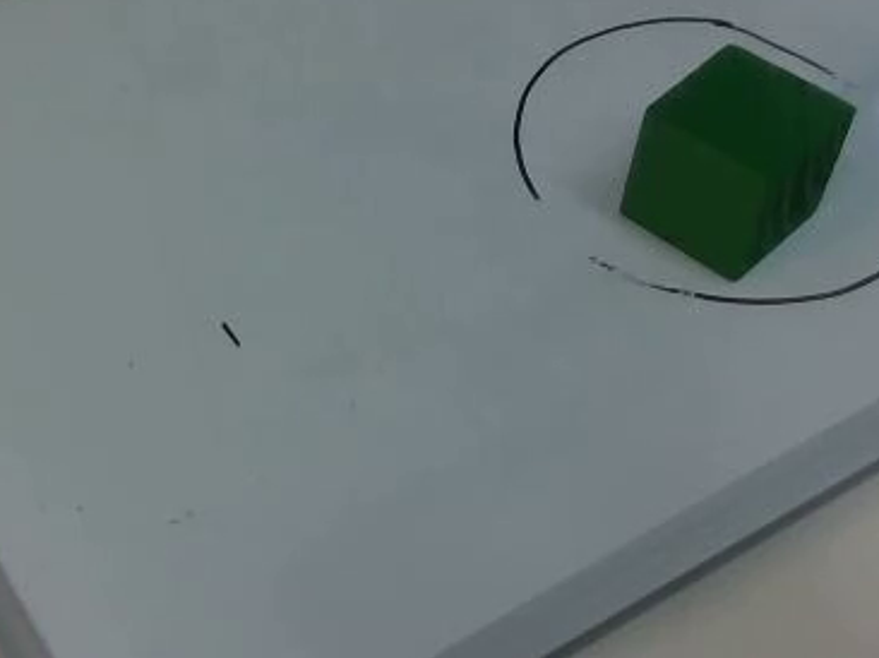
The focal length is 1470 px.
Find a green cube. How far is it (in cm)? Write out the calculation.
Location: (733, 159)
Edges: (682, 252), (780, 68)
Apparent span = √((780 - 682)² + (252 - 68)²) = 208 px
Actual span ≈ 6.9 cm
Distance = focal length × actual span / apparent span = 1470 × 6.9 / 208 = 48.8 cm
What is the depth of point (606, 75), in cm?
58.3
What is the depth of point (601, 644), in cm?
42.6
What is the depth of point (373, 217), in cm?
53.9
